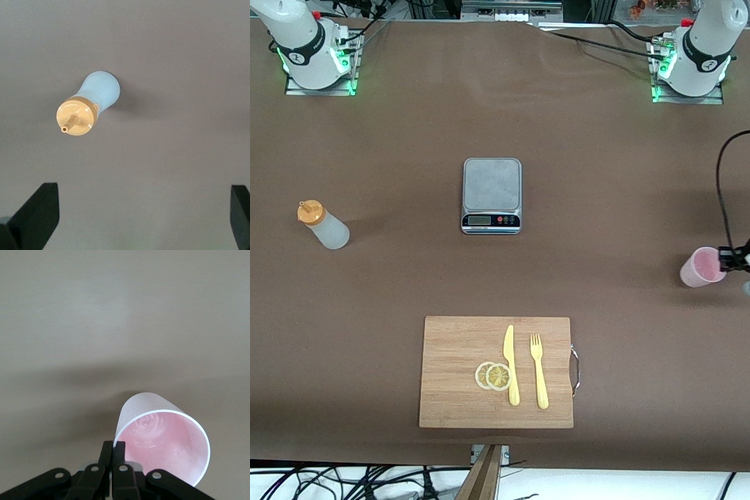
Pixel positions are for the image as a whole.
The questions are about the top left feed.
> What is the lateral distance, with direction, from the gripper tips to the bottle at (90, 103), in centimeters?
Something like 9.3 centimeters to the left.
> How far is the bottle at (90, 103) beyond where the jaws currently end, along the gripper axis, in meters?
The bottle at (90, 103): 0.251 meters.
